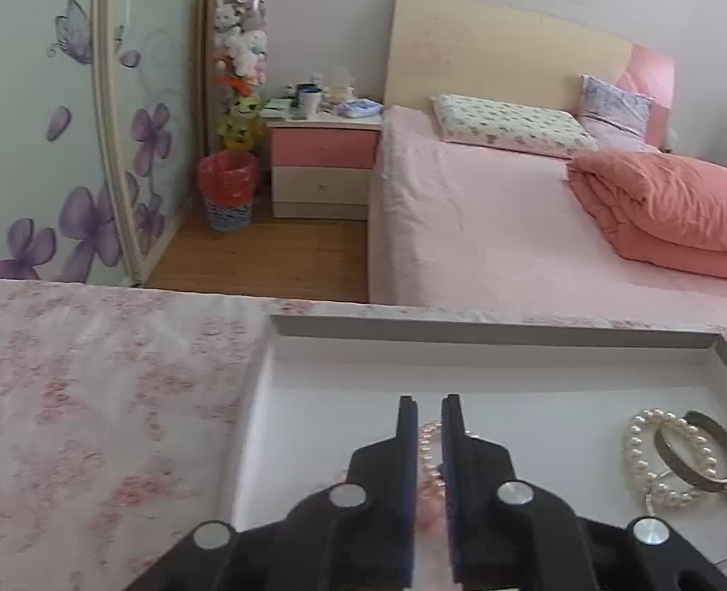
| proximity winner the point at x=212, y=252 vs the point at x=127, y=491 | The point at x=127, y=491 |
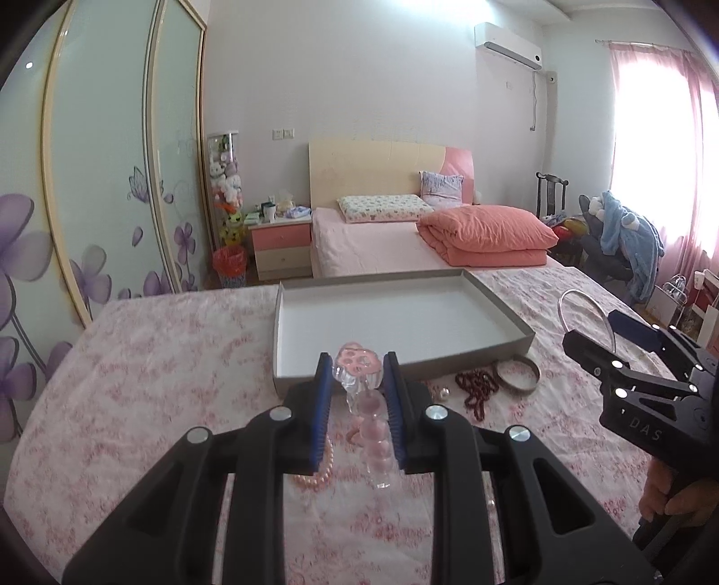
| proximity winner the point at x=327, y=139 vs the point at x=184, y=155 | The point at x=184, y=155 |
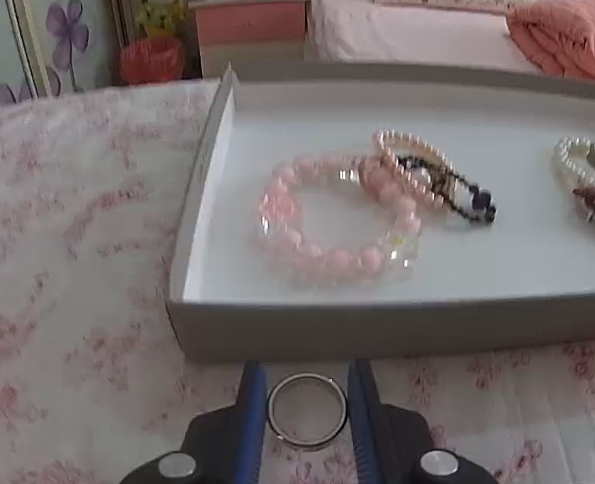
| proximity winner the point at x=236, y=60 vs the point at x=533, y=258 | The point at x=533, y=258 |
